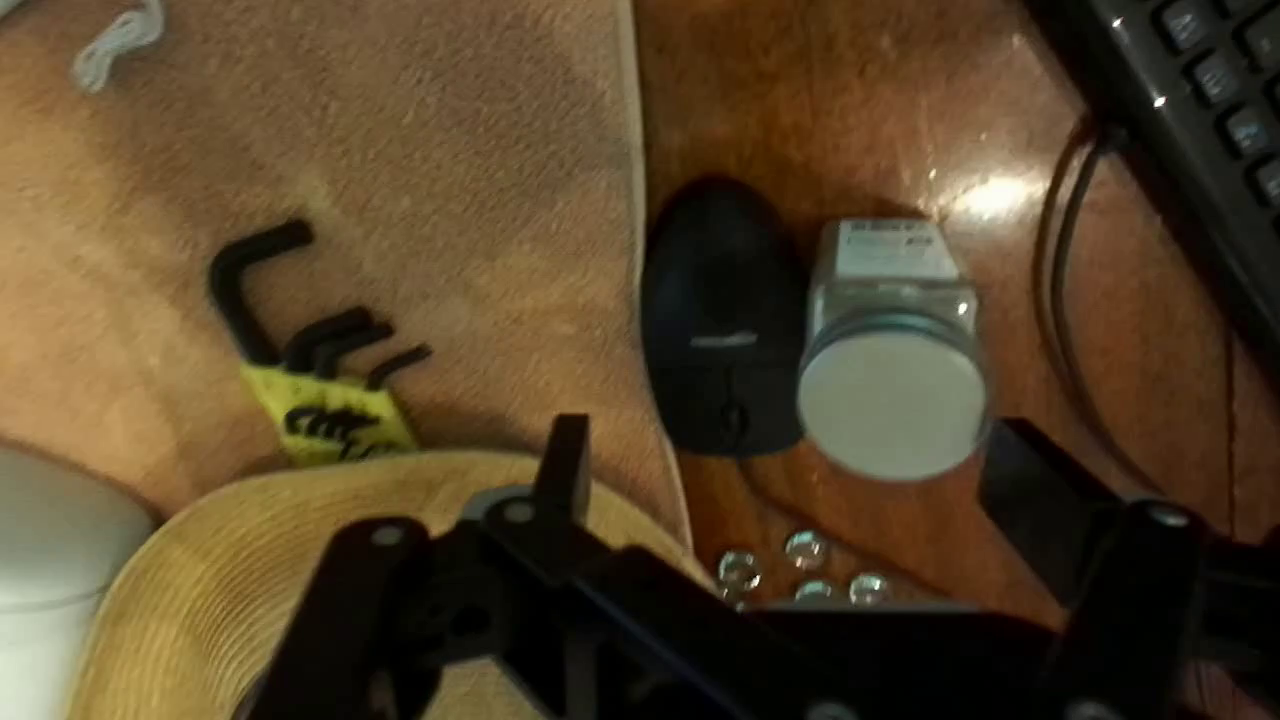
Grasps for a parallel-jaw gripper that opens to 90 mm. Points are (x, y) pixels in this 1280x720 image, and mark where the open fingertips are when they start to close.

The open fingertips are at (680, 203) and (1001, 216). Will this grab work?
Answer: No

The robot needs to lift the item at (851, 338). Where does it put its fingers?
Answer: [[778, 453], [1017, 235]]

